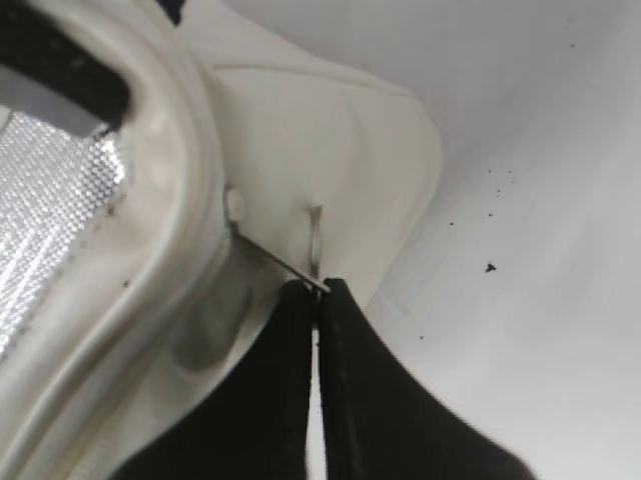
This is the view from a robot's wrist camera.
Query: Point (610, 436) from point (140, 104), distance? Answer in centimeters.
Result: 15.3 centimetres or so.
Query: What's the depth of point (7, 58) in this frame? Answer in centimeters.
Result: Around 6.4 centimetres.
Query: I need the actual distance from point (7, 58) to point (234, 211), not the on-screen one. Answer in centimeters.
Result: About 4.1 centimetres apart.
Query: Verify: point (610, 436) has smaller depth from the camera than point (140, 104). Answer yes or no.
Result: no
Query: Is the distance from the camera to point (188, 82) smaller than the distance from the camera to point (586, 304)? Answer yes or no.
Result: yes
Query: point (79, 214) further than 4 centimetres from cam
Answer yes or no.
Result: yes
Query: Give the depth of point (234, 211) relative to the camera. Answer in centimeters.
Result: Roughly 9.0 centimetres from the viewpoint.
